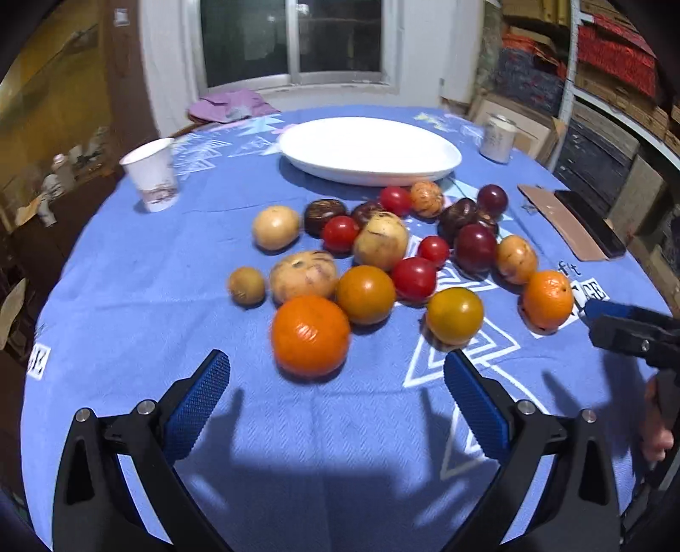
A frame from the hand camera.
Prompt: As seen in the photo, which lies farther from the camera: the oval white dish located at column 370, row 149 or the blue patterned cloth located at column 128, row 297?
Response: oval white dish

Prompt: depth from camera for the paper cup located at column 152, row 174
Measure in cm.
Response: 24.2

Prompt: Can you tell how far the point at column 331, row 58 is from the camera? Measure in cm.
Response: 109.3

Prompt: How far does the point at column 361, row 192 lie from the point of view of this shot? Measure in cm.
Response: 28.4

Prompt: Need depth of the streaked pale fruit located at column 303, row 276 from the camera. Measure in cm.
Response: 15.8

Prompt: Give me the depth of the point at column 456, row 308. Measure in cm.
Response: 14.3

